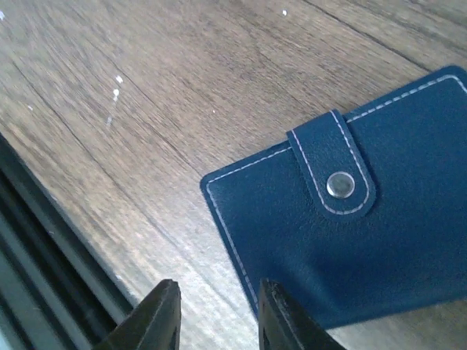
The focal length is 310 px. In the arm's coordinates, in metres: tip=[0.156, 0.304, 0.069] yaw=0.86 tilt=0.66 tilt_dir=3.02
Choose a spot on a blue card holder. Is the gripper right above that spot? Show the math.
Blue card holder: at (347, 213)
Spot straight below the gripper: (250, 279)
Offset right in the image: about 0.037 m
Offset up in the image: about 0.027 m
Image right, in the arm's axes = (cos(yaw), sin(yaw)) = (cos(0.86), sin(0.86)) = (0.652, 0.758)
Image up, in the arm's axes = (-sin(yaw), cos(yaw)) = (-0.758, 0.652)
Move = offset right * image right + offset up * image up = 0.037 * (0.652, 0.758) + 0.027 * (-0.758, 0.652) = (0.004, 0.046) m
Target = tip + move = (0.156, 0.304) + (0.004, 0.046) = (0.160, 0.350) m
Length of the move = sqrt(0.004^2 + 0.046^2) = 0.046 m
Lined up (within 0.02 m)? 0.046 >= 0.02, so no
